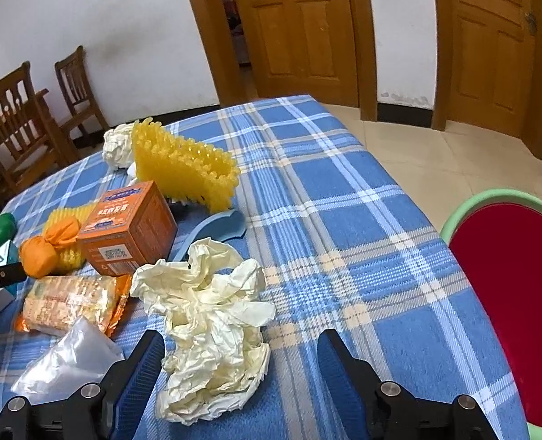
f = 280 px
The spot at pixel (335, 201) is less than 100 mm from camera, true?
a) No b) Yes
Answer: a) No
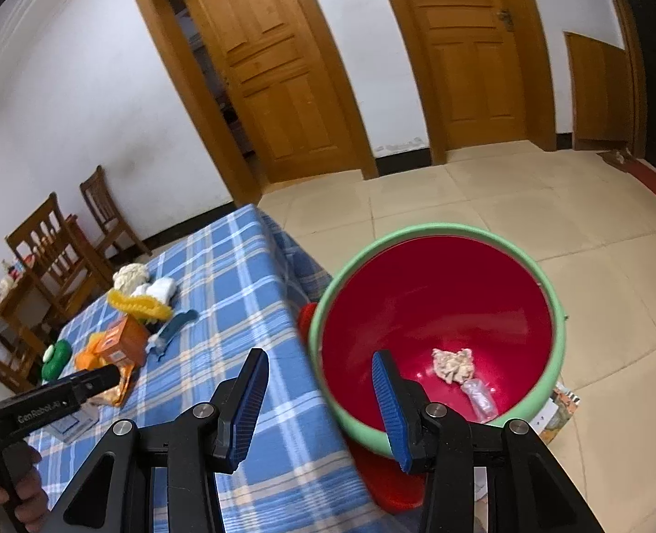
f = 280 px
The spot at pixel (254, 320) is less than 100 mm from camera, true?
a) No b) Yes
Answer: a) No
